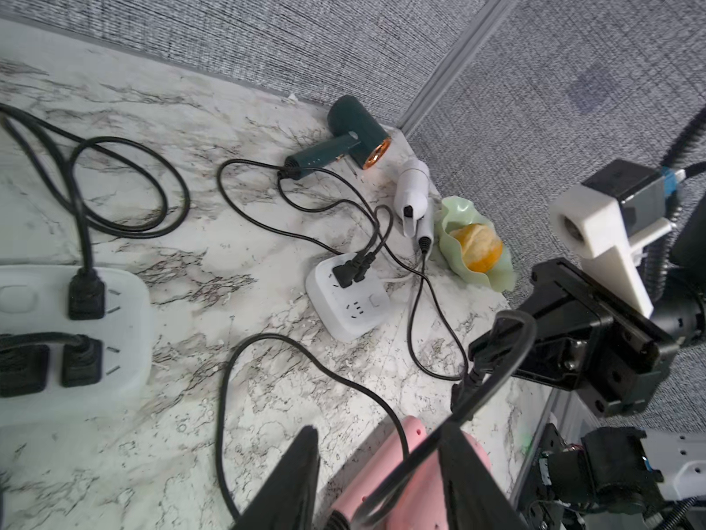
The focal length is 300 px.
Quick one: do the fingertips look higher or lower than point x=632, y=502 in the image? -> Higher.
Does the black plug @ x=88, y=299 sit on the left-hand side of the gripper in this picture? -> Yes.
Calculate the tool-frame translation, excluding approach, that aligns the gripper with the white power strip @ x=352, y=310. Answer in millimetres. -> Left by 26 millimetres and down by 110 millimetres.
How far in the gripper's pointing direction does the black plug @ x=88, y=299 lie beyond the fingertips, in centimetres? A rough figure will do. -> 10 centimetres.
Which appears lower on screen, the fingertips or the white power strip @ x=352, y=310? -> The fingertips.
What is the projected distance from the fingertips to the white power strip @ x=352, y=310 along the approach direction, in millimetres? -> 231 millimetres.
